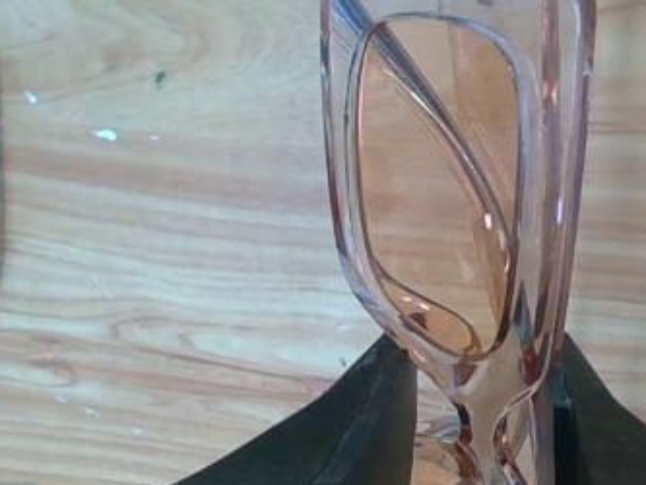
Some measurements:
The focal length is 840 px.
Is pixel 400,408 nearer the camera than pixel 129,315, or is it the reverse? Answer in JSON. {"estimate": "pixel 400,408"}
What's the z-distance of pixel 113,398 from the camera? Report lengths in mm. Answer in JSON. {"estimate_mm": 295}
How far does pixel 639,375 lie from the point of view of this shot? Report lengths in mm. Answer in JSON. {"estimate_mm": 226}
Quick one: depth of pixel 196,321? Report lengths in mm. Answer in JSON. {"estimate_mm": 276}
